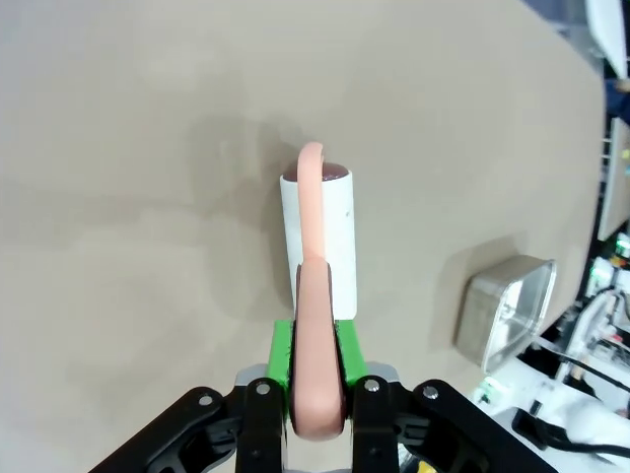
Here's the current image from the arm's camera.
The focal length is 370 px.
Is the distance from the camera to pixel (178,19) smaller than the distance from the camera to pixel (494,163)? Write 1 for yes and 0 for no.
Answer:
1
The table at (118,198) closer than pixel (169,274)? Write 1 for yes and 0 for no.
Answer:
1
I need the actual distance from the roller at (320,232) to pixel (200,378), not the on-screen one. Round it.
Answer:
15 centimetres
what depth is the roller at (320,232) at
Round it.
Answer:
18 centimetres
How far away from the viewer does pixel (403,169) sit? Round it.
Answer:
30 centimetres
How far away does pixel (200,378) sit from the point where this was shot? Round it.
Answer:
24 centimetres
